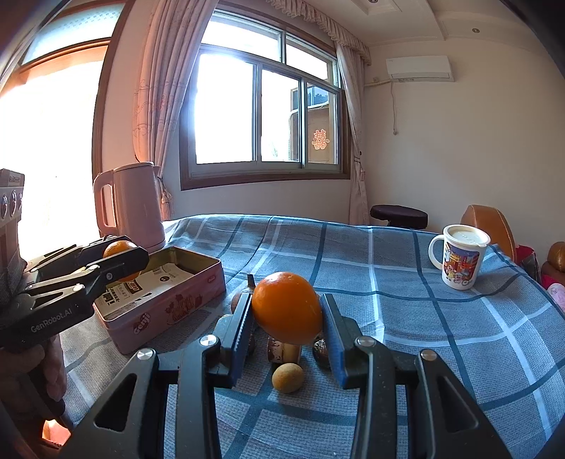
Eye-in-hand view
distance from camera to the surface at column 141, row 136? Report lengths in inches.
33.5 inches or so.

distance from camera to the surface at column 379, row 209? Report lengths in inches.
76.6 inches or so.

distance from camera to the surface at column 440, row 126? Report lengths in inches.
62.9 inches or so.

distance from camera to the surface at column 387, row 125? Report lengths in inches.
80.7 inches or so.

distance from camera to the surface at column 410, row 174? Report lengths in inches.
80.3 inches or so.

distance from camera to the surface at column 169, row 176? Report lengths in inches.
42.3 inches or so.

